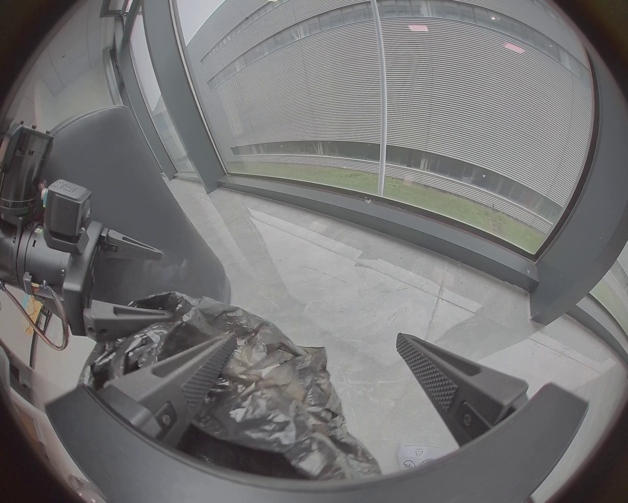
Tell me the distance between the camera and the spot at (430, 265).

14.1 inches

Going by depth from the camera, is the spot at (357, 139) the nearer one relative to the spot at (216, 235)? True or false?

true

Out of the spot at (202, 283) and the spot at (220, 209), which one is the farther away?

the spot at (220, 209)

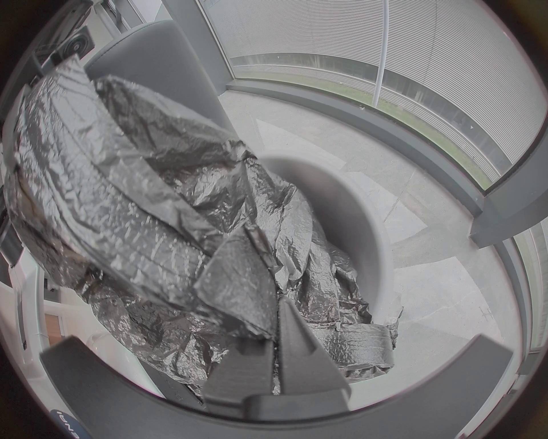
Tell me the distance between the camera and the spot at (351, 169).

15.1 inches

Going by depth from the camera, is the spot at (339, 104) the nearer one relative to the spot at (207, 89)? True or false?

false

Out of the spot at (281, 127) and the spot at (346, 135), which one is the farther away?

the spot at (281, 127)

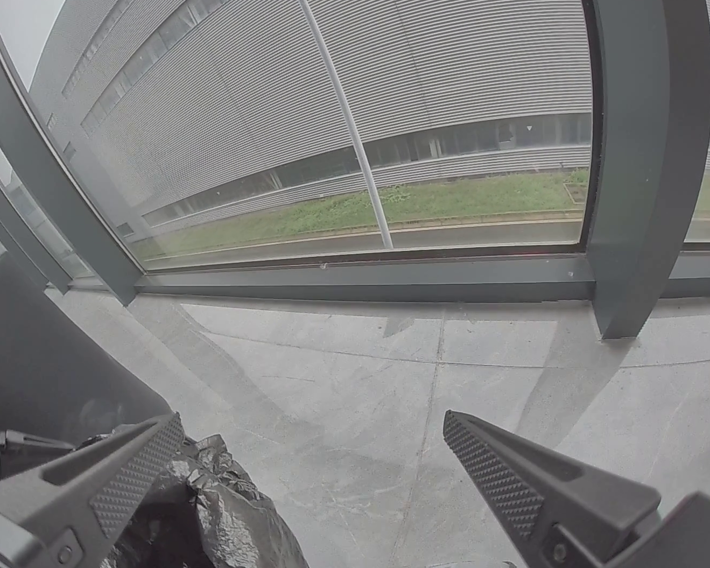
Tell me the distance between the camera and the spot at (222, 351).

23.1 inches

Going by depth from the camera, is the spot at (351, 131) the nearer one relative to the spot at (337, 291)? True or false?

true

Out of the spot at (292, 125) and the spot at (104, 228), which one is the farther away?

the spot at (104, 228)

